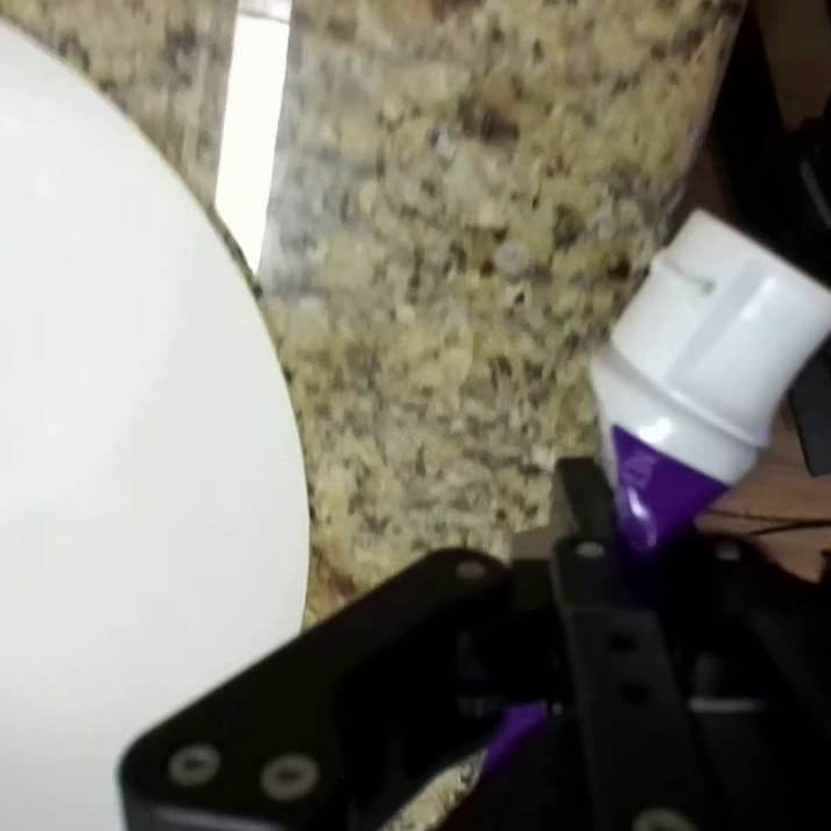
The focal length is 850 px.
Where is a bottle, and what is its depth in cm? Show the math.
Pixel: (727, 321)
Edges: (609, 477), (785, 262)
Size in the image = sqrt((785 - 609)^2 + (477 - 262)^2) = 278 px
True size: about 3.9 cm
Distance from the camera = focal length * true size / size in the image = 850 * 3.9 / 278 = 11.9 cm
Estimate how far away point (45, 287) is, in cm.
31.0
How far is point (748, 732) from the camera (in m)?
0.092
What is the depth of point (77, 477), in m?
0.336
